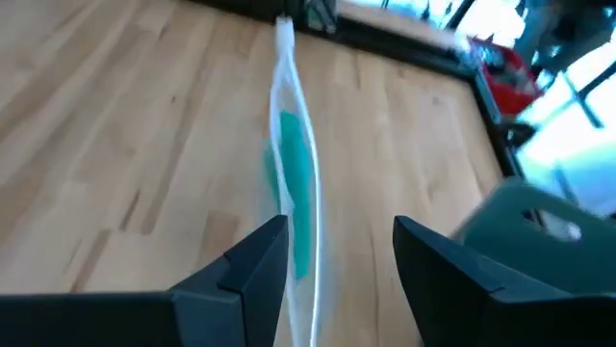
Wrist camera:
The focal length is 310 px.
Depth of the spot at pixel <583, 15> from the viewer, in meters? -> 2.126 meters, roughly.
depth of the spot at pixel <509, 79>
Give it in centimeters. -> Maybe 205.6 centimeters.
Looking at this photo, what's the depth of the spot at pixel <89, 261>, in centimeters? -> Around 25.6 centimeters.
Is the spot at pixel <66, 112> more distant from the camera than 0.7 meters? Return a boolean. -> False
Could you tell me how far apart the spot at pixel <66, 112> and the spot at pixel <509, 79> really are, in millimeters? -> Around 2403 millimeters, point to point.
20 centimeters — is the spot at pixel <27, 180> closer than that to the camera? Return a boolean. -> False
